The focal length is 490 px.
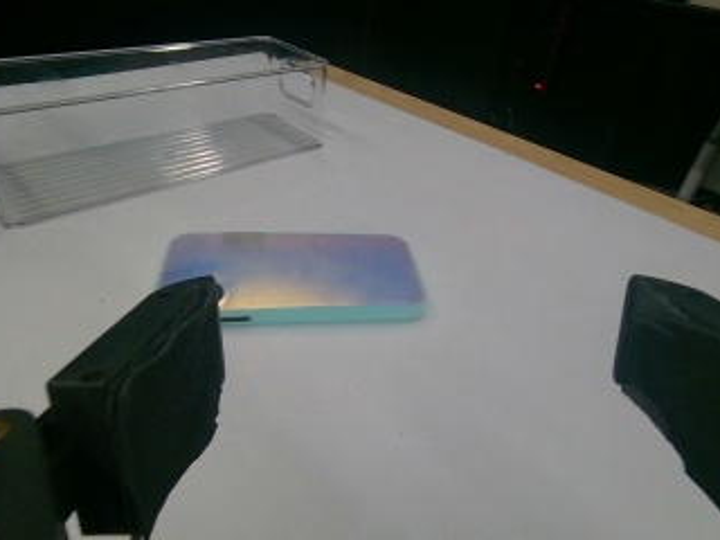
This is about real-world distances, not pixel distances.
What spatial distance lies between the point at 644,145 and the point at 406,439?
1706mm

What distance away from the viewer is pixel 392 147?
0.459 metres

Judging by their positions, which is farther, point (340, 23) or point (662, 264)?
point (340, 23)

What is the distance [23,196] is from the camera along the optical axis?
32.2cm

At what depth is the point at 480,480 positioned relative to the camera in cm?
19.9

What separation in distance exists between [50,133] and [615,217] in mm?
406

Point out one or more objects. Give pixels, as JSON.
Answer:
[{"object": "long clear plastic tray", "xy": [124, 124]}]

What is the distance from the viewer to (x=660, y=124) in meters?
1.509

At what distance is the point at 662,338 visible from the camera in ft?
0.235

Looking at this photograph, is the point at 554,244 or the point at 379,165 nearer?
the point at 554,244

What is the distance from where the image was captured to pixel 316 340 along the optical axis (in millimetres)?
255

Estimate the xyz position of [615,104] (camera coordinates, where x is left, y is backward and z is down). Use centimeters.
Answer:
(-84.7, -158.6, -54.8)

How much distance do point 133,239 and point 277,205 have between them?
9.9 cm

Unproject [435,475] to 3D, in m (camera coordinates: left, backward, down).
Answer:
(-0.031, -0.200, 0.085)

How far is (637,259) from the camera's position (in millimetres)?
337

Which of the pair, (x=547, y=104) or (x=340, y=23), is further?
(x=547, y=104)

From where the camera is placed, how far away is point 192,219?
1.106 ft

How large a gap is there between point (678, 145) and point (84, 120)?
65.69 inches
